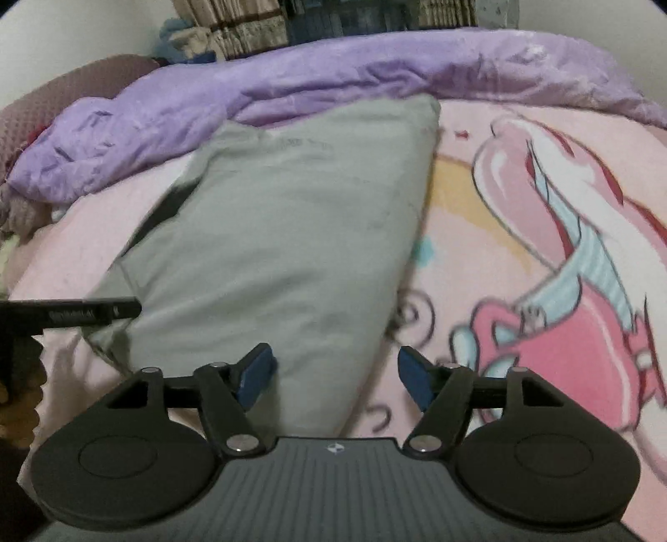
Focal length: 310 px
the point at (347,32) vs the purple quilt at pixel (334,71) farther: the point at (347,32)
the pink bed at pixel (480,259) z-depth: 221 mm
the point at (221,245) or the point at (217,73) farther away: the point at (217,73)
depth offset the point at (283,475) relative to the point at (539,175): -232 mm
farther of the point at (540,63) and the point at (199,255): the point at (540,63)
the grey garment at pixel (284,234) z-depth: 194 mm
